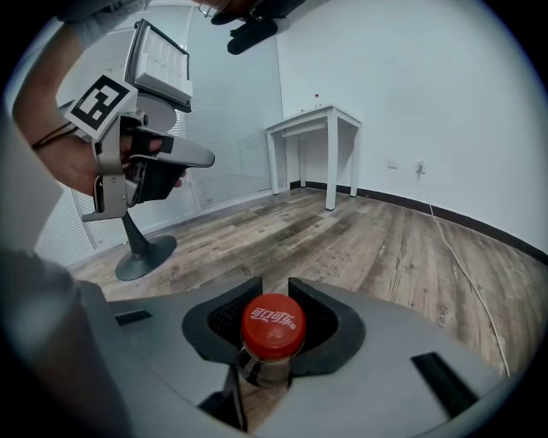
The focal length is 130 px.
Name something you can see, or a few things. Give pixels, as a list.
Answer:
- red cap [274,324]

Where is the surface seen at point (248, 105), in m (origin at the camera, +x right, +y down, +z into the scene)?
(-0.291, -1.158, 1.105)

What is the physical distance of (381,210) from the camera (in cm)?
89.4

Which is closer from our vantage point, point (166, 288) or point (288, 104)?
point (166, 288)

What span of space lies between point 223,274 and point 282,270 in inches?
9.24

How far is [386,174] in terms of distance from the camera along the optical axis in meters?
0.97

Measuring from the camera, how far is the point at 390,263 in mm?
427

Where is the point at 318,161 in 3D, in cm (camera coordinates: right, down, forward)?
(53.8, -69.0, 152.9)

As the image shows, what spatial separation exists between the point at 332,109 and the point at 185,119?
1.16m

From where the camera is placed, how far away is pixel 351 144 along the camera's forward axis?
1125 millimetres

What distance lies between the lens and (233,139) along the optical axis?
3.708ft

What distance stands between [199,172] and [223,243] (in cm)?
75.9

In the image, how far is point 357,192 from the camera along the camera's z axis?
125.8cm

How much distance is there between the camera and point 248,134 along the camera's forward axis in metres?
1.21

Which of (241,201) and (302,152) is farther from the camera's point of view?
(302,152)

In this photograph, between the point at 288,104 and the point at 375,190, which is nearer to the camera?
the point at 375,190

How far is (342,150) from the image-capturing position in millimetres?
1236

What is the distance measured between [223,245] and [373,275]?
0.70 metres
